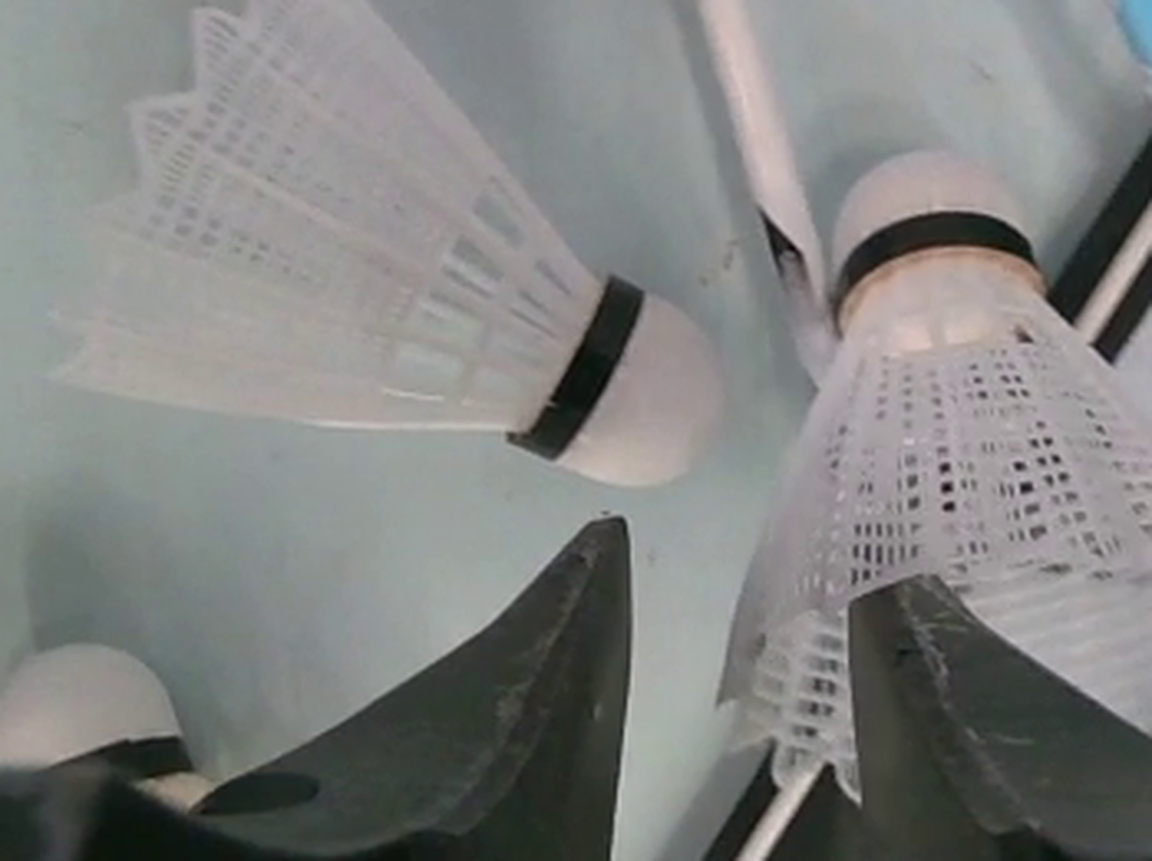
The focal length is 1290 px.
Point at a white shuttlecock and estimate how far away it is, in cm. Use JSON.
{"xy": [975, 453], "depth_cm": 13.7}
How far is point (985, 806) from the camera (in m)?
0.073
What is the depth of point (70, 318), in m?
0.192
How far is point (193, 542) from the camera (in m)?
0.194
